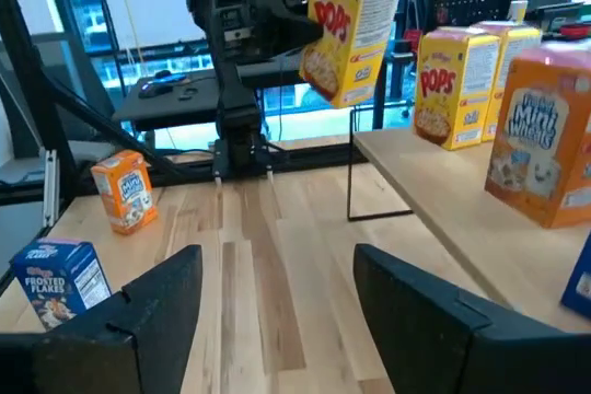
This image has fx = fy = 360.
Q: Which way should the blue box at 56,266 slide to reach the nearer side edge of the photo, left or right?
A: left
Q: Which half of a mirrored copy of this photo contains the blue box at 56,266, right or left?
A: right
